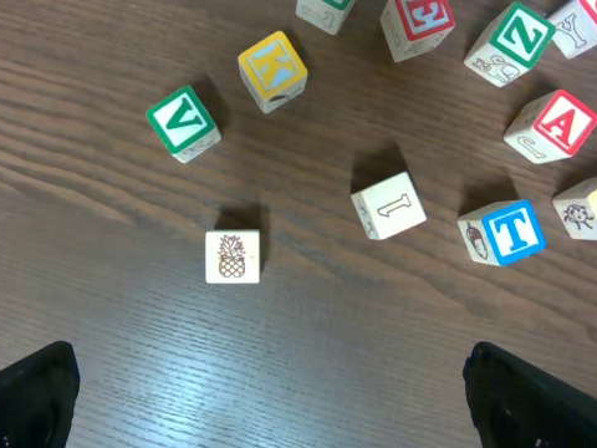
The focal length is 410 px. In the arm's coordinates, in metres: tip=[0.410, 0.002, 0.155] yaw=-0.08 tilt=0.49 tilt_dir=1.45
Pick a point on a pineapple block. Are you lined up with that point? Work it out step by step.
Pineapple block: pixel (230, 244)
Where the gripper would land: (259, 285)
Gap right in the image ≈ -0.017 m
Gap up in the image ≈ 0.027 m
Image right, in the arm's axes = (cos(yaw), sin(yaw)) = (cos(-0.08), sin(-0.08)) = (0.997, -0.080)
Image up, in the arm's axes = (-sin(yaw), cos(yaw)) = (0.080, 0.997)
Move = gap right × image right + gap up × image up = -0.017 × (0.997, -0.080) + 0.027 × (0.080, 0.997) = (-0.015, 0.028) m
New position = tip + move = (0.410, 0.002) + (-0.015, 0.028) = (0.395, 0.030) m
Distance to move = √((-0.015)² + 0.028²) = 0.032 m
Lined up (within 0.02 m)? 0.032 ≥ 0.02, so no
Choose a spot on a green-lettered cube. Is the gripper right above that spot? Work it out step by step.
Green-lettered cube: pixel (180, 118)
Where the gripper would land: (259, 285)
Gap right in the image ≈ -0.046 m
Gap up in the image ≈ 0.097 m
Image right, in the arm's axes = (cos(yaw), sin(yaw)) = (cos(-0.08), sin(-0.08)) = (0.997, -0.080)
Image up, in the arm's axes = (-sin(yaw), cos(yaw)) = (0.080, 0.997)
Move = gap right × image right + gap up × image up = -0.046 × (0.997, -0.080) + 0.097 × (0.080, 0.997) = (-0.038, 0.100) m
New position = tip + move = (0.410, 0.002) + (-0.038, 0.100) = (0.372, 0.102) m
Distance to move = √((-0.038)² + 0.100²) = 0.107 m
Lined up (within 0.02 m)? 0.107 ≥ 0.02, so no
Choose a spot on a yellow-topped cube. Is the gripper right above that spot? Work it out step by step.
Yellow-topped cube: pixel (274, 74)
Where the gripper would land: (259, 285)
Gap right in the image ≈ 0.006 m
Gap up in the image ≈ 0.123 m
Image right, in the arm's axes = (cos(yaw), sin(yaw)) = (cos(-0.08), sin(-0.08)) = (0.997, -0.080)
Image up, in the arm's axes = (-sin(yaw), cos(yaw)) = (0.080, 0.997)
Move = gap right × image right + gap up × image up = 0.006 × (0.997, -0.080) + 0.123 × (0.080, 0.997) = (0.016, 0.122) m
New position = tip + move = (0.410, 0.002) + (0.016, 0.122) = (0.426, 0.124) m
Distance to move = √(0.016² + 0.122²) = 0.123 m
Lined up (within 0.02 m)? 0.123 ≥ 0.02, so no
